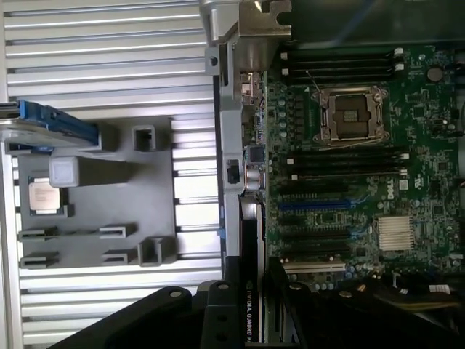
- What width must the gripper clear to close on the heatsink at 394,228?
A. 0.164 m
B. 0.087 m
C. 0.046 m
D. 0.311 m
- C
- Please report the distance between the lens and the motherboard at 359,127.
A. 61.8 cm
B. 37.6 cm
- B
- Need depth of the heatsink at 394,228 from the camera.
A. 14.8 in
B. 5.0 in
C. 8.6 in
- A
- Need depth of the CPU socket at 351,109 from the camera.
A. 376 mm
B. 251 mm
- A
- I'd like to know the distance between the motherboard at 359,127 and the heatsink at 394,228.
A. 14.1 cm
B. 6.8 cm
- A
